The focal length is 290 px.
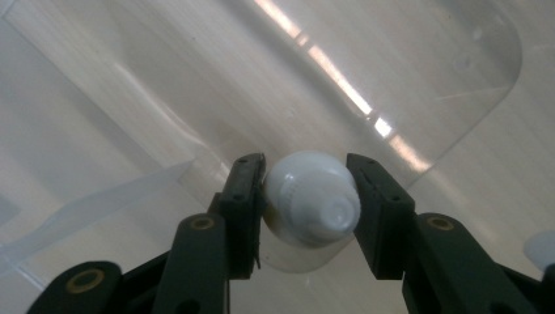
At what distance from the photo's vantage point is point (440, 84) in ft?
0.476

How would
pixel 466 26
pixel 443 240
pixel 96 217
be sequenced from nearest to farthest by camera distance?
pixel 443 240 < pixel 466 26 < pixel 96 217

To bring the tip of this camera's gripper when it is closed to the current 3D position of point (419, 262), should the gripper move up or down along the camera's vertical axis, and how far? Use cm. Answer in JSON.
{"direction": "down", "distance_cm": 1.9}

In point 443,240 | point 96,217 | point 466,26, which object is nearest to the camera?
point 443,240

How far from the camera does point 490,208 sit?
6.07 inches

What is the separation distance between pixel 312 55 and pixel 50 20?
0.138m

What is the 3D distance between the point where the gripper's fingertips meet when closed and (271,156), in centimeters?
4.4

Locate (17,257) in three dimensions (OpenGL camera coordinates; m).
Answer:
(-0.156, -0.060, -0.170)

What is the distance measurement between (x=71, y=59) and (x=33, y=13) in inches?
1.13

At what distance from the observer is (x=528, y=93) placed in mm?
144

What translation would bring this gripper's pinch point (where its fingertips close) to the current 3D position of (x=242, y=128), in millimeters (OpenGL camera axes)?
(-27, 21, -40)

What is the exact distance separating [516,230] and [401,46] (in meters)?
0.120

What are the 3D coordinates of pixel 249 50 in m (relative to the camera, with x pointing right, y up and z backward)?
(-0.014, 0.055, -0.146)

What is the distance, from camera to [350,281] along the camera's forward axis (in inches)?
6.47

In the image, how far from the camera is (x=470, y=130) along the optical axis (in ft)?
0.486

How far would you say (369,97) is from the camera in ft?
0.484

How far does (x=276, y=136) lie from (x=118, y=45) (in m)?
0.096

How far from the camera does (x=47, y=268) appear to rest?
170mm

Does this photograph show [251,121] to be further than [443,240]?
Yes

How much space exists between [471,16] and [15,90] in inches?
9.54

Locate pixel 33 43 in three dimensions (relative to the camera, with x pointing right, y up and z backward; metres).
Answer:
(-0.129, 0.060, -0.150)

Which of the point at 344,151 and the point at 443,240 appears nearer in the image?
the point at 443,240

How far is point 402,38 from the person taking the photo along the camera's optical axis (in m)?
0.142

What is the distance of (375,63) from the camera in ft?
0.475

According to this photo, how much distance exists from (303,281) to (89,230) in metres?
0.128

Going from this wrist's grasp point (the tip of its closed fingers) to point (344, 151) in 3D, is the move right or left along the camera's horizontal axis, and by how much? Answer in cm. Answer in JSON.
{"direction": "right", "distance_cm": 2.7}

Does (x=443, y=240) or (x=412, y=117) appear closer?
(x=443, y=240)
